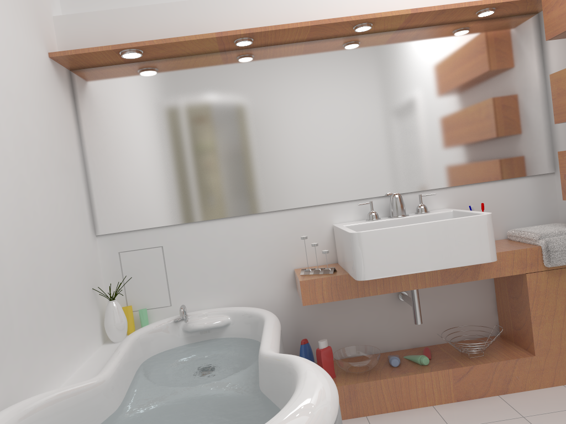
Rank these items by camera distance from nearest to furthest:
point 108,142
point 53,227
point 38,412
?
point 38,412 → point 53,227 → point 108,142

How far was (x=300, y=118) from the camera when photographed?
8.74 ft

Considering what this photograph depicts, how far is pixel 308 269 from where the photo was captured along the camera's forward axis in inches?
99.3

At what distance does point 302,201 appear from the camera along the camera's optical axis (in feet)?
8.81

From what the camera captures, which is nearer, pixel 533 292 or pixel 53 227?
pixel 53 227

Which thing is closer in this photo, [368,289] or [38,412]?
[38,412]

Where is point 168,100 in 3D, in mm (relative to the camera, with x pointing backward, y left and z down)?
(-2625, 611, -596)

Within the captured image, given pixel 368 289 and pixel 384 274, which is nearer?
pixel 384 274

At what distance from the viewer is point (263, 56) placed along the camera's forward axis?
264 centimetres

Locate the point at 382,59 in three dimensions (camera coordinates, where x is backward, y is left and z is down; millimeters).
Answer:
(-2671, -541, -833)

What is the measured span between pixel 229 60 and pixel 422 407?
2.03m

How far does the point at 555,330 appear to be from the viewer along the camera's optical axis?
242 cm

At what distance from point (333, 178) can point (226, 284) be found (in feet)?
2.69

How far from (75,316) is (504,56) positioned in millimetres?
2589

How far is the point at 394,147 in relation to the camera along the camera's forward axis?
2.70 metres

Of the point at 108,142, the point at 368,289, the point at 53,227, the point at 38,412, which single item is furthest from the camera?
the point at 108,142

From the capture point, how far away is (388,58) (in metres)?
2.67

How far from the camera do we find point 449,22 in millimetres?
2648

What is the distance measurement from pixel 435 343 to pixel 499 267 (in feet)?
2.08

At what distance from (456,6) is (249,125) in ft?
3.92

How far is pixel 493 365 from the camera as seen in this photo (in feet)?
7.93

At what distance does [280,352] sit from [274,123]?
1.24m

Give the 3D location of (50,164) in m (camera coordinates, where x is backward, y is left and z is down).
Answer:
(-2.17, 1.03, -0.21)
